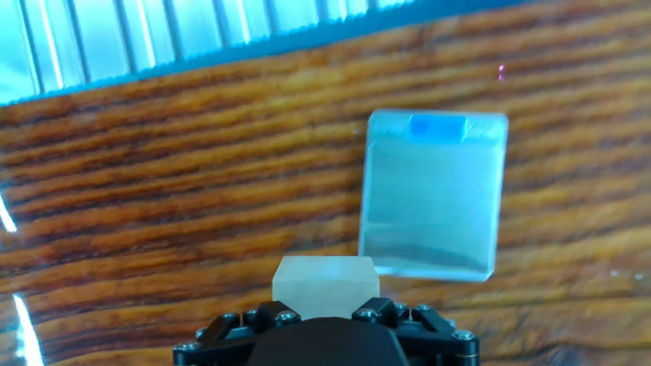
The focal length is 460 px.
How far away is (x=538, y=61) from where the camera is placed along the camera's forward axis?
0.360 metres

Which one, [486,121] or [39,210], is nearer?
[486,121]

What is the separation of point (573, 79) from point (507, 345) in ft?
0.726

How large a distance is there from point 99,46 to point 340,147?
210 millimetres

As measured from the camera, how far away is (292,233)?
0.380 metres

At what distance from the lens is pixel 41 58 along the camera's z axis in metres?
0.372

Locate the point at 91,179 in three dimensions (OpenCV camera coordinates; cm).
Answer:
(-19.6, -0.8, 38.0)

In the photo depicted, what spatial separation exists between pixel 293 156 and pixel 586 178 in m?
0.235

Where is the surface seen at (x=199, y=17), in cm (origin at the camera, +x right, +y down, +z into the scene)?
(-10.3, -13.6, 36.6)

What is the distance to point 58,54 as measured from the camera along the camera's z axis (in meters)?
0.371

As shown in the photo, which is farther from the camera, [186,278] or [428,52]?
[186,278]

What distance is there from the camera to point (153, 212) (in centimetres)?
38.1

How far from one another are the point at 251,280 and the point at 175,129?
5.46 inches

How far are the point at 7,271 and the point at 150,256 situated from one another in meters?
0.124

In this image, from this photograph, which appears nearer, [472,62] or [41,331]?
[472,62]

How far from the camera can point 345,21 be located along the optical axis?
0.362m

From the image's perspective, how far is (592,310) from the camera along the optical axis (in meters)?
0.380

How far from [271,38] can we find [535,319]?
1.034 feet

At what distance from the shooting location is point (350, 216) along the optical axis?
0.377m

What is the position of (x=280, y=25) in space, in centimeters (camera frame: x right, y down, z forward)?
(-3.9, -12.9, 36.4)

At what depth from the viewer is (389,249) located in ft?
1.201
